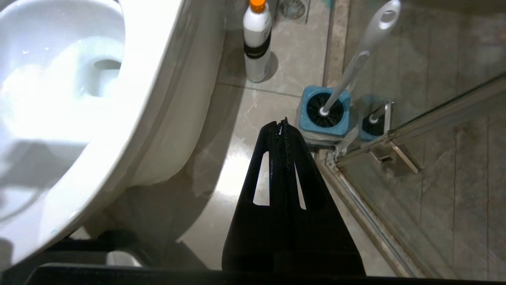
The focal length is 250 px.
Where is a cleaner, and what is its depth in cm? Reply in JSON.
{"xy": [257, 21], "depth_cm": 50.8}
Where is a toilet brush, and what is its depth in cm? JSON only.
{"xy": [324, 107], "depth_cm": 53.8}
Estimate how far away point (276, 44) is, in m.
0.76
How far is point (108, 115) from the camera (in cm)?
29.1
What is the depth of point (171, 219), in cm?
65.2
